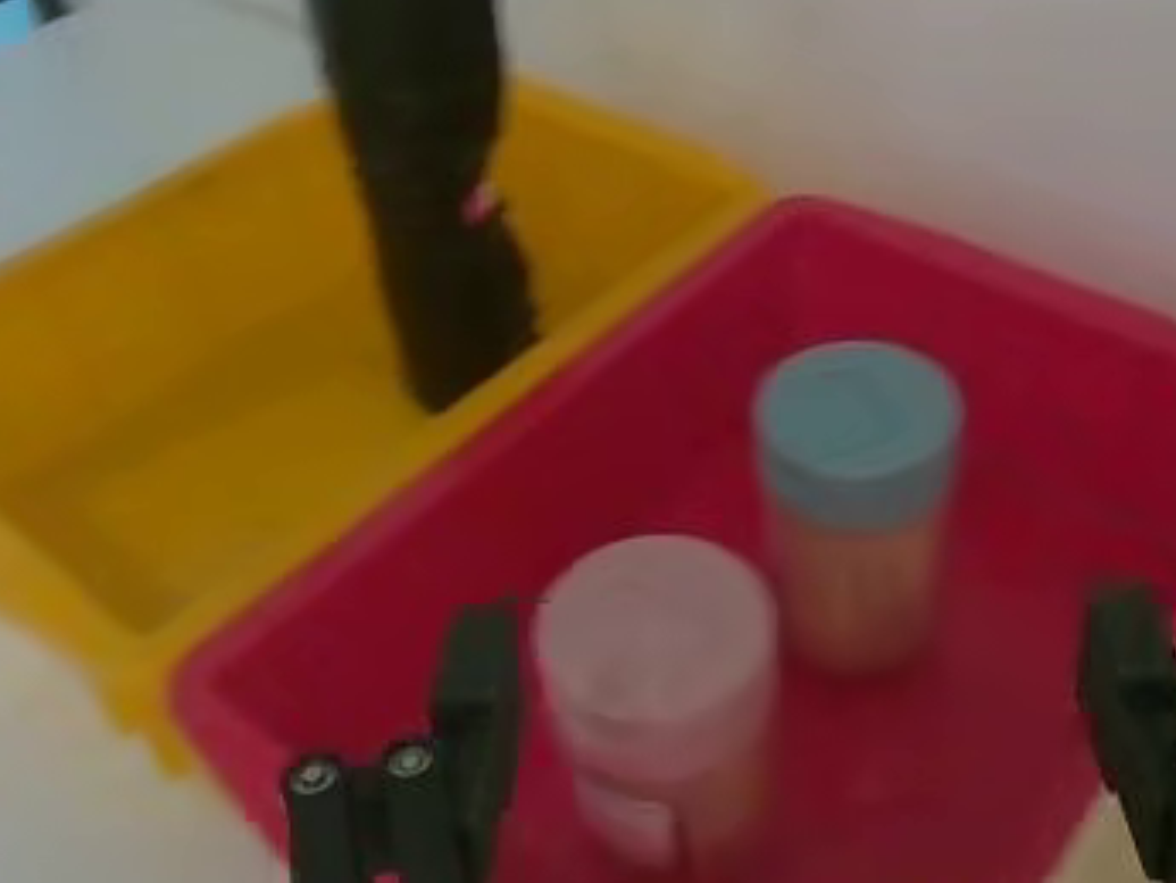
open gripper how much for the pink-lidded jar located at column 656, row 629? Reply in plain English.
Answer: Maybe 4.8 cm.
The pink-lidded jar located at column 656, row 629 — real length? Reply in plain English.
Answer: Approximately 7.7 cm.
